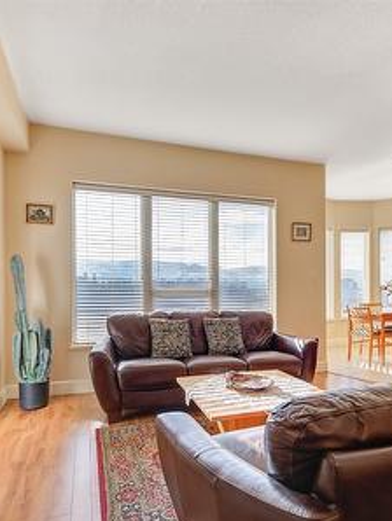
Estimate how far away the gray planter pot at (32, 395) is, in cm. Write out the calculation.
Endpoints: (18, 395), (49, 395)
Real size ~ 28.5 cm
Size in the image = 49 - 18 = 31 px
Focal length ~ 390 px
Depth = focal length * real size / size in the image = 390 * 28.5 / 31 = 358.5 cm
